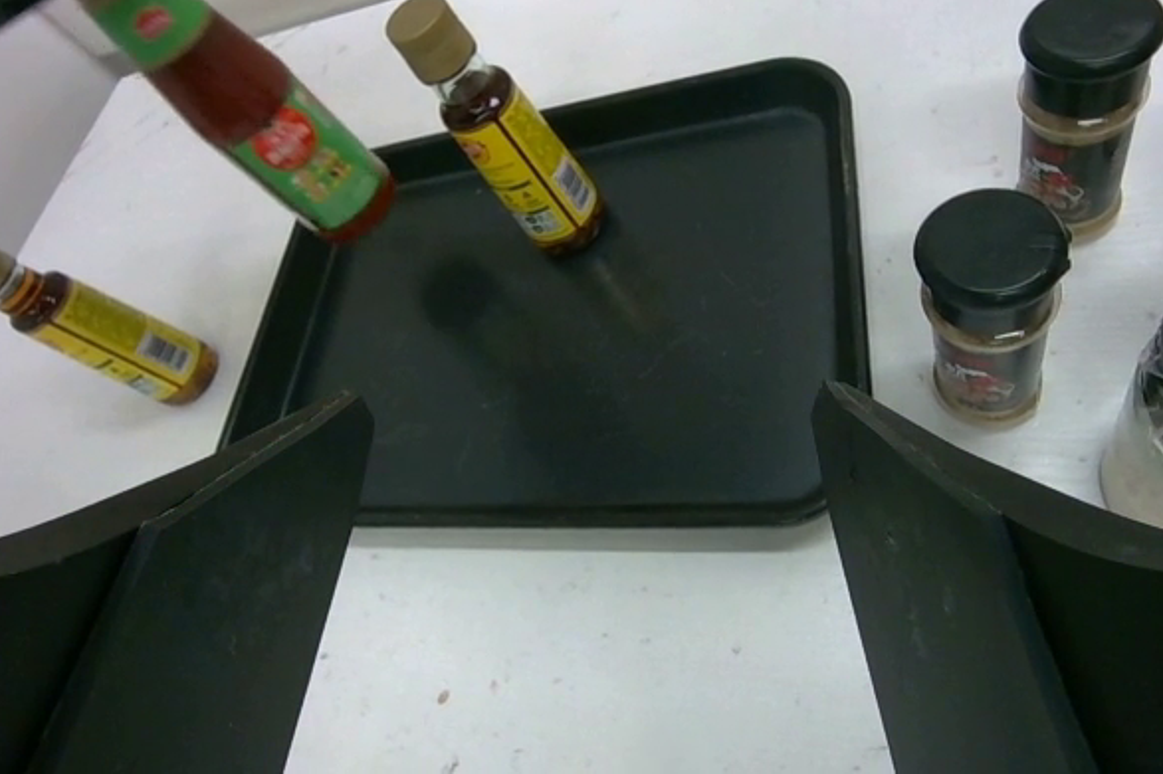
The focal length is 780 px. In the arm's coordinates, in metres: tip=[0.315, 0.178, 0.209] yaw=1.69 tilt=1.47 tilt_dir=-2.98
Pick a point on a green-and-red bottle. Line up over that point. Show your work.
Green-and-red bottle: at (256, 117)
Where the gripper would land: (800, 612)
Gap right in the picture ≈ -0.187 m
Gap up in the picture ≈ 0.202 m
Picture right, in the arm's axes = (cos(yaw), sin(yaw)) = (cos(1.69), sin(1.69)) = (-0.119, 0.993)
Picture up, in the arm's axes = (-sin(yaw), cos(yaw)) = (-0.993, -0.119)
Move = gap right × picture right + gap up × picture up = -0.187 × (-0.119, 0.993) + 0.202 × (-0.993, -0.119) = (-0.178, -0.210) m
Target = tip + move = (0.315, 0.178) + (-0.178, -0.210) = (0.137, -0.032) m
Distance to move = √((-0.178)² + (-0.210)²) = 0.275 m
Lined up before moving (within 0.02 m)? 0.275 ≥ 0.02, so no
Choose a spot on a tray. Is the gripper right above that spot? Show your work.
Tray: at (573, 398)
Where the gripper would land: (800, 612)
Gap right in the picture ≈ -0.094 m
Gap up in the picture ≈ 0.107 m
Picture right, in the arm's axes = (cos(yaw), sin(yaw)) = (cos(1.69), sin(1.69)) = (-0.119, 0.993)
Picture up, in the arm's axes = (-sin(yaw), cos(yaw)) = (-0.993, -0.119)
Move = gap right × picture right + gap up × picture up = -0.094 × (-0.119, 0.993) + 0.107 × (-0.993, -0.119) = (-0.095, -0.106) m
Target = tip + move = (0.315, 0.178) + (-0.095, -0.106) = (0.220, 0.072) m
Distance to move = √((-0.095)² + (-0.106)²) = 0.142 m
Lined up (within 0.02 m)? 0.142 ≥ 0.02, so no
